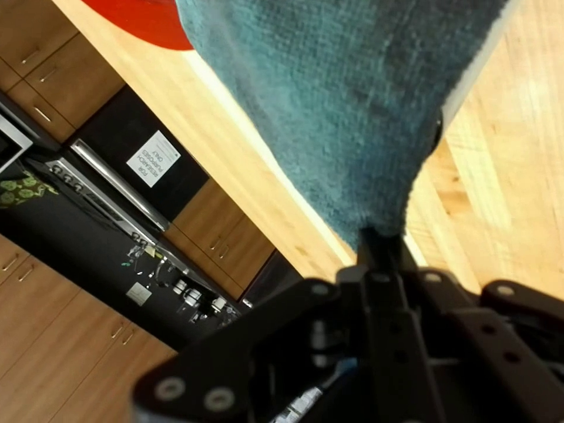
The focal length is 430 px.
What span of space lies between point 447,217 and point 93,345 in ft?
10.753

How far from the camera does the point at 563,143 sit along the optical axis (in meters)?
0.229

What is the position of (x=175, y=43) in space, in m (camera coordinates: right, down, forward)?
(-0.087, -0.137, 0.357)

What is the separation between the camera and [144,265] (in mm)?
3511

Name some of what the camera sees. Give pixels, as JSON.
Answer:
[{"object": "towel", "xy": [334, 117]}]

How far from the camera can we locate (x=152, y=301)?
362.6cm

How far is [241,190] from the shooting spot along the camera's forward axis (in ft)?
2.096

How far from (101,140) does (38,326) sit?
132.3 centimetres

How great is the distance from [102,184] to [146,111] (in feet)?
1.764

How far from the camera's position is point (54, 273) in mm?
2975

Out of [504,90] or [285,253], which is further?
[285,253]

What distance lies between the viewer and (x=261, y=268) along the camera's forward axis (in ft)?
11.560

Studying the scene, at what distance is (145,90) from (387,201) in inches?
18.34

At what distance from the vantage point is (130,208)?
109.39 inches

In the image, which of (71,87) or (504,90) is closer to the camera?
(504,90)

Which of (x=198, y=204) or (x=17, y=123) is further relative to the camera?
(x=198, y=204)

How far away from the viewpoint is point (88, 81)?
2587mm

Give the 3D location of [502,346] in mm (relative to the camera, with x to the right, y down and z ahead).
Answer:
(46, 28, 88)
